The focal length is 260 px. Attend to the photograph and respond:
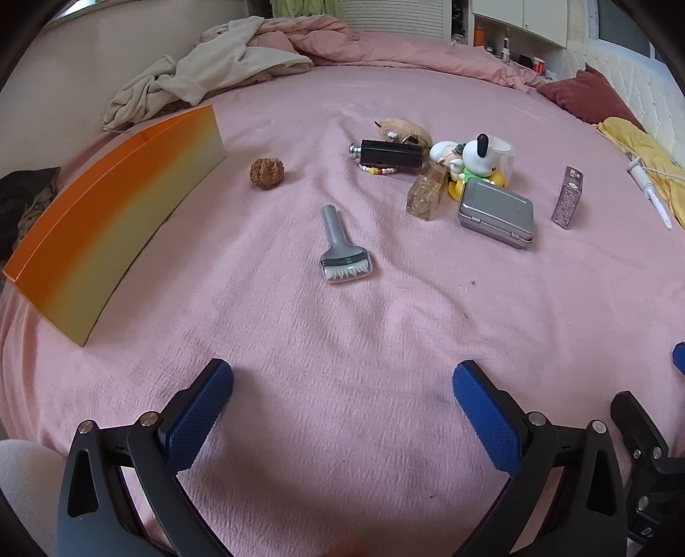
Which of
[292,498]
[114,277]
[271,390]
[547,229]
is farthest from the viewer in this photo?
[547,229]

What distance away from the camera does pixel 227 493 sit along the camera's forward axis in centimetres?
7.2

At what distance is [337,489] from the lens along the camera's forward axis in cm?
7.6

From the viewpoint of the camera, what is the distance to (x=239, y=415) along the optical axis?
94 mm

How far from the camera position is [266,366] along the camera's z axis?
0.108 m

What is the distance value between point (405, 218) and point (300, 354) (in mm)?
108

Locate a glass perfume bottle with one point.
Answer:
(425, 192)

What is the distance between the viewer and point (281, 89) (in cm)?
47.0

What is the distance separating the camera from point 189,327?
0.389 ft

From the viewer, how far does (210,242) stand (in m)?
0.159

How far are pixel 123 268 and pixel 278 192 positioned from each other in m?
0.132

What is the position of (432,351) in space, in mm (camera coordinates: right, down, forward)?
(41, 29, 109)

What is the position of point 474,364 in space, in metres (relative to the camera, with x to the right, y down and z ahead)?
(0.055, 0.032, 0.095)

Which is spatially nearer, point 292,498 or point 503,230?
point 292,498

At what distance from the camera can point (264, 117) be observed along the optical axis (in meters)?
0.331

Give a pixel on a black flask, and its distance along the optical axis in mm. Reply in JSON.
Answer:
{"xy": [390, 154], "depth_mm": 185}

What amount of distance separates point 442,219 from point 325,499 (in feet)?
0.553

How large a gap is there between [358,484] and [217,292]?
116 mm

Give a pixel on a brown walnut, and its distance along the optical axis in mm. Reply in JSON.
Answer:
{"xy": [266, 172], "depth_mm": 181}

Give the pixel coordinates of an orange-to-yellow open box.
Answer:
[108, 232]

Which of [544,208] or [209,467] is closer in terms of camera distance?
[209,467]

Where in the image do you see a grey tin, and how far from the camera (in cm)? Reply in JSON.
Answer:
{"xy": [497, 212], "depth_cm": 14.2}
